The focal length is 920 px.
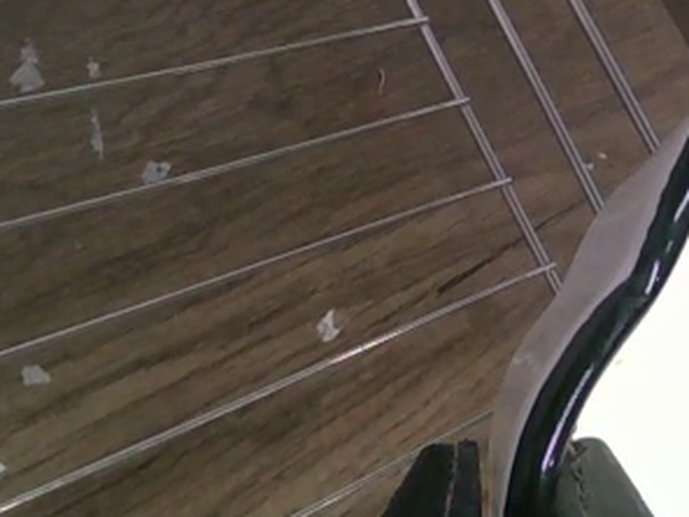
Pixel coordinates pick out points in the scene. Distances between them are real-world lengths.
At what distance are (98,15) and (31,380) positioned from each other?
110 millimetres

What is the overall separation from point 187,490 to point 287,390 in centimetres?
3.6

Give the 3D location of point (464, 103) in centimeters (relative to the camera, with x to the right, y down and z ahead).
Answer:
(4.2, -5.4, 31.5)

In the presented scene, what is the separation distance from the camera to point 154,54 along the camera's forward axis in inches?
11.25

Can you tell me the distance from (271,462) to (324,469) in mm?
15

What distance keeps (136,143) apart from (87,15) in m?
0.044

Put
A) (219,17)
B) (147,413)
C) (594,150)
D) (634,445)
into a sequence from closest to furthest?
(634,445) < (147,413) < (219,17) < (594,150)

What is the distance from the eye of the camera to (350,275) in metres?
0.282

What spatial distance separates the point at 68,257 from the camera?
0.259 metres

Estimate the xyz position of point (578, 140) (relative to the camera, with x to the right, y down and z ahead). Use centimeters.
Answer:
(8.6, -4.3, 32.8)

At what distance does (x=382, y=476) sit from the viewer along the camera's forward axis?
0.870 feet

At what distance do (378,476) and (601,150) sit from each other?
147 mm

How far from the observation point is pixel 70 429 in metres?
0.245

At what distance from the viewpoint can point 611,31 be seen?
13.85 inches

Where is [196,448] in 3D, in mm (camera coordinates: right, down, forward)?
(-37, 48, 253)

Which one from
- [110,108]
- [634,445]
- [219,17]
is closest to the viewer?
[634,445]

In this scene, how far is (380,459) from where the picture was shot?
26.7 cm

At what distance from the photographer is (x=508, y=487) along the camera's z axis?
79 mm

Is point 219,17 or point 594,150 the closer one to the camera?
point 219,17

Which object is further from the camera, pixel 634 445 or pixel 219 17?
pixel 219 17

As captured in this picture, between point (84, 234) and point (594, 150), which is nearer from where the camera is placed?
point (84, 234)

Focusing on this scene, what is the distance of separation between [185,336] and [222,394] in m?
0.019

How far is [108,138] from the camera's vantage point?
0.894 feet
